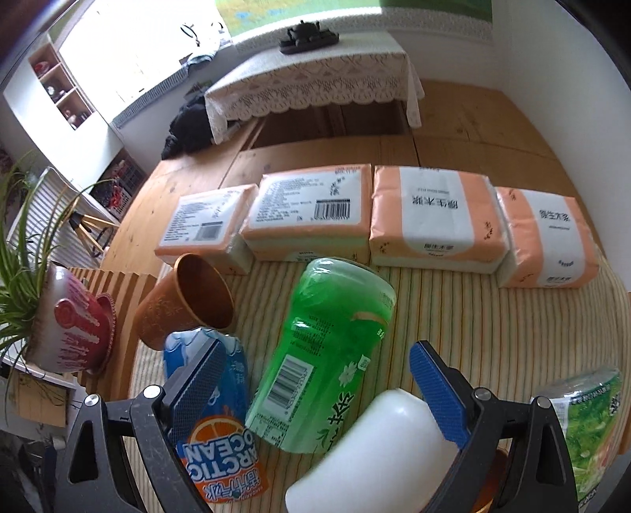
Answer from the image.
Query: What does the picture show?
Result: A gripper reaches over a striped surface holding a green container, a drink can, a white object, a brown cup and a row of tissue packs, with a potted plant and a lace-covered table nearby.
Query: Find the real distance, not the image one, between the green bottle @ x=327, y=355 and the surface at x=395, y=269. (in inches)
Result: 4.3 inches.
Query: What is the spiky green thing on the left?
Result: A potted plant
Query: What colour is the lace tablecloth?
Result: White
